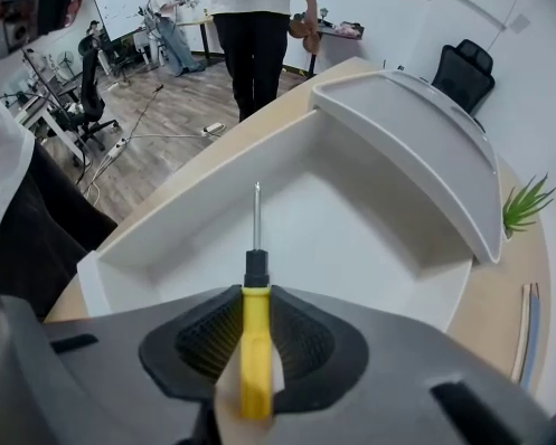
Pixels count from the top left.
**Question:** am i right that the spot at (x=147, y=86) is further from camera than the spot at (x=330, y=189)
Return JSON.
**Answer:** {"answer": true}

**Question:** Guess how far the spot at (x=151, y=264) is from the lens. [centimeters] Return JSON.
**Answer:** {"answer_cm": 12.0}

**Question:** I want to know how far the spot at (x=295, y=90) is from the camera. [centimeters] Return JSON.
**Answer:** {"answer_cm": 26.7}

